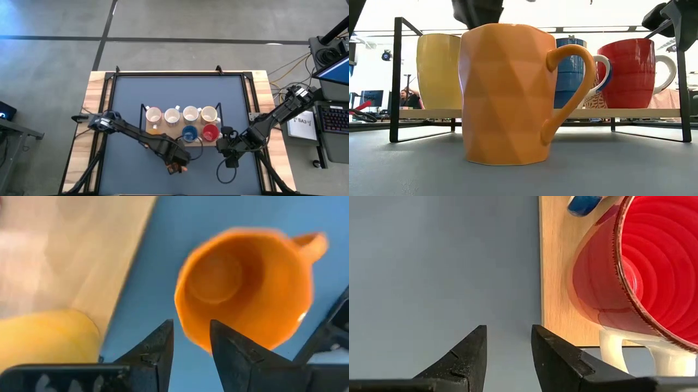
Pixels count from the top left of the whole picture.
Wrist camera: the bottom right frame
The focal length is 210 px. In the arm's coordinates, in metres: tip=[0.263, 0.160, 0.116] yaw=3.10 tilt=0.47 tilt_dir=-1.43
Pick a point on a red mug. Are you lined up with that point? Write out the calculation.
Red mug: at (650, 270)
Going straight down, the gripper lands at: (514, 330)
Offset right in the picture ≈ 0.097 m
Offset up in the picture ≈ 0.045 m
Picture right, in the arm's axes = (cos(yaw), sin(yaw)) = (cos(3.10), sin(3.10)) = (-0.999, 0.042)
Picture up, in the arm's axes = (-sin(yaw), cos(yaw)) = (-0.042, -0.999)
Move = offset right × picture right + offset up × picture up = 0.097 × (-0.999, 0.042) + 0.045 × (-0.042, -0.999) = (-0.099, -0.041) m
Target = tip + move = (0.263, 0.160) + (-0.099, -0.041) = (0.164, 0.119) m
Length of the move = √((-0.099)² + (-0.041)²) = 0.107 m
Lined up (within 0.02 m)? 0.107 ≥ 0.02, so no
